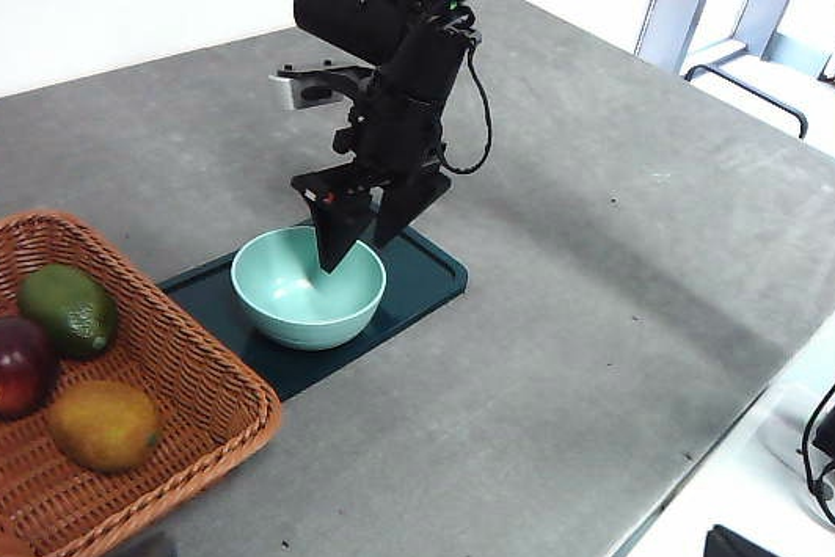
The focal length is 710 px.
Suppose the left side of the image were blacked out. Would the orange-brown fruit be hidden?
yes
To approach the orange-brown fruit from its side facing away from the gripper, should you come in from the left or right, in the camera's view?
left
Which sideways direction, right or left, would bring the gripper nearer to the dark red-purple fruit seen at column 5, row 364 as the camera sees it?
left
